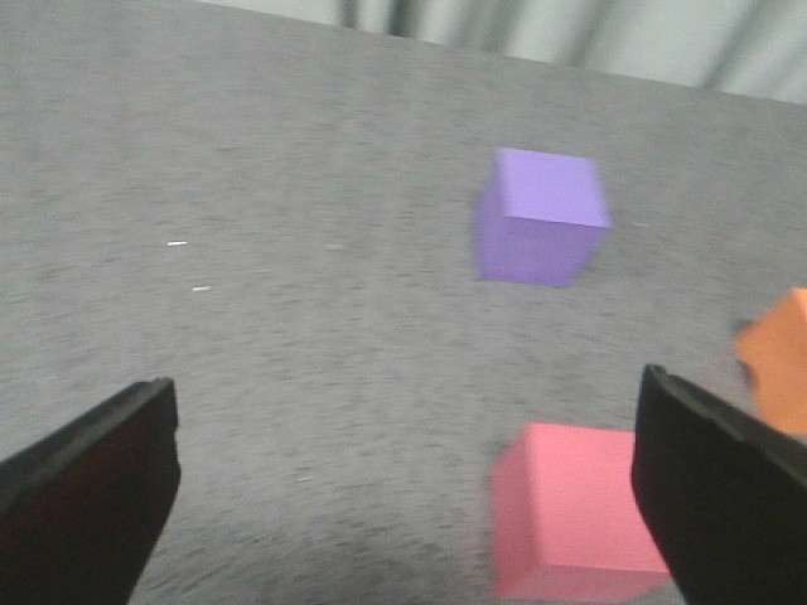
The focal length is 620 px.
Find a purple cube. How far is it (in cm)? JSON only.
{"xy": [542, 211], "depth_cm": 35.9}
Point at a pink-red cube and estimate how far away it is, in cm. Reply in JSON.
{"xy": [573, 541], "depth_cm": 24.6}
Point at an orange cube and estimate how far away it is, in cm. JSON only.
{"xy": [772, 345], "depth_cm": 37.0}
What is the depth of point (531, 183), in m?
0.372
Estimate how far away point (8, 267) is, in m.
0.346
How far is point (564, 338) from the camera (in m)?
0.379
